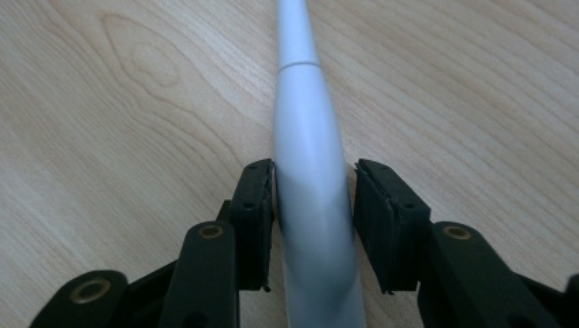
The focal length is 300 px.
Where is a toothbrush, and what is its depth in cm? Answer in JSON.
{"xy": [324, 302], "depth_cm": 8.1}
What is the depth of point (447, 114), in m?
0.116
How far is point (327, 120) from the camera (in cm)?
9.0
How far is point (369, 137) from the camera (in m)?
0.116
